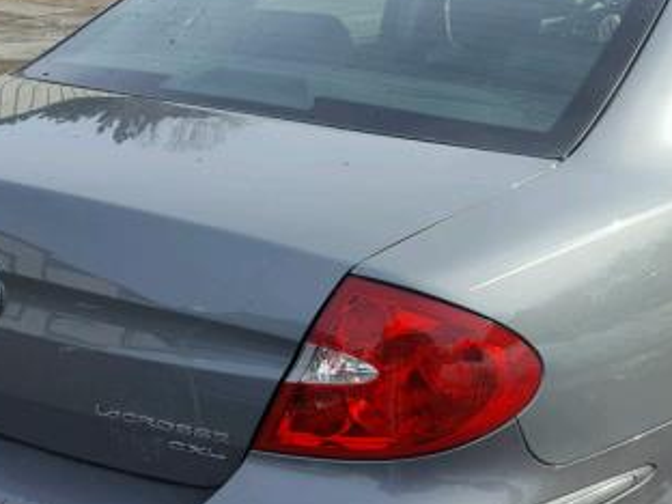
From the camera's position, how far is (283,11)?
308 centimetres

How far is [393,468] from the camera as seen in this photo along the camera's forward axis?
6.53 feet

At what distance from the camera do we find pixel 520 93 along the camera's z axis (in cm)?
259

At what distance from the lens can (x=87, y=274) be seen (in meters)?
2.13

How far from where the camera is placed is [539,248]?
2107mm

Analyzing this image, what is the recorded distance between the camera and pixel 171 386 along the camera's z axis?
208 cm

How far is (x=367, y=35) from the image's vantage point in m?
2.91

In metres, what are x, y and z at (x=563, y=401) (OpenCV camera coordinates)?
(0.36, 0.24, 2.07)

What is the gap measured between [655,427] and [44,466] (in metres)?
1.03

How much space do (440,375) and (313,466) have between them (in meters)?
0.24

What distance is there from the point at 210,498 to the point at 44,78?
1384mm

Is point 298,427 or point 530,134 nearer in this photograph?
point 298,427

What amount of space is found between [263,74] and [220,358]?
977mm

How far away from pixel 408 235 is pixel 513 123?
1.74 feet

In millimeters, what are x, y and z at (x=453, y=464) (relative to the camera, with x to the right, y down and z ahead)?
(177, 320, 1993)

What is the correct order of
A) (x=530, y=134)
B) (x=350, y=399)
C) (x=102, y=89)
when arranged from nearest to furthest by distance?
(x=350, y=399), (x=530, y=134), (x=102, y=89)

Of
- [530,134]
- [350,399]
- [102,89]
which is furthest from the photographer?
[102,89]

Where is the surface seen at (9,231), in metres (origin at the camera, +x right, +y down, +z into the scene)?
(-0.53, -0.03, 2.23)

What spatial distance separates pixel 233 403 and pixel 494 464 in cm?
41

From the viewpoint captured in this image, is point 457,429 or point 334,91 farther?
point 334,91

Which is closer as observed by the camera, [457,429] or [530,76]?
[457,429]

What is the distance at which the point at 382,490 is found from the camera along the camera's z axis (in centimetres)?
198

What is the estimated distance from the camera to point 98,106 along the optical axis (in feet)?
9.11
